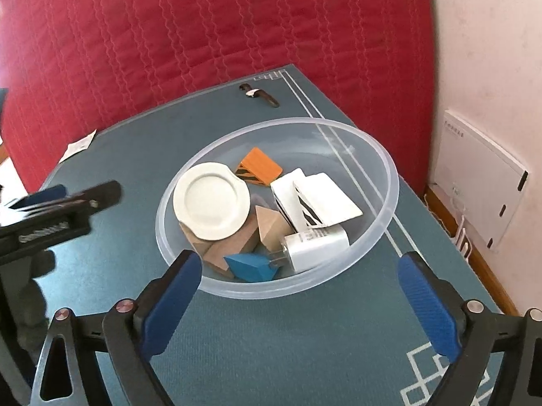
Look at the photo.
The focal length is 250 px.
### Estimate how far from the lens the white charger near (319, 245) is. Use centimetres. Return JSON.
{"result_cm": 17.5}

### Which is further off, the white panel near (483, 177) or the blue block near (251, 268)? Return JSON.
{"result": "white panel"}

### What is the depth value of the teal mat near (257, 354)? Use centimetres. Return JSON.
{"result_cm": 14.2}

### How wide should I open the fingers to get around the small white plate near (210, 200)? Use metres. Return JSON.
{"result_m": 0.068}

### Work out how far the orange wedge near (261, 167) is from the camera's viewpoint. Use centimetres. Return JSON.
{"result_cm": 27.7}

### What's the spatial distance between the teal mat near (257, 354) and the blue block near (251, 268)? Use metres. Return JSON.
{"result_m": 0.064}

